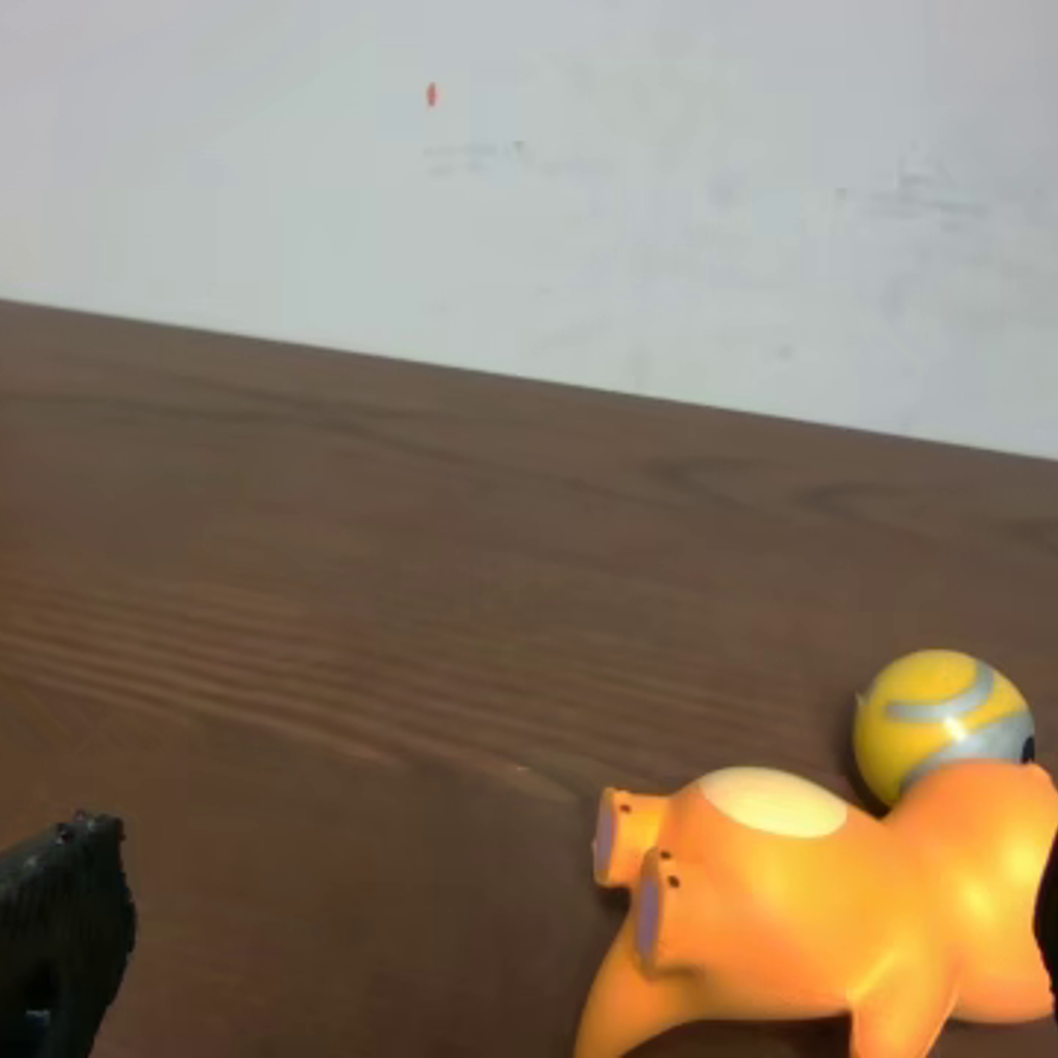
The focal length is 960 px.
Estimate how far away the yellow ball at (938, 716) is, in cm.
30.5
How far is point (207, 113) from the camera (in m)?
0.561
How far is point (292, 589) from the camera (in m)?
0.412
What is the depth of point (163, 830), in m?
0.298
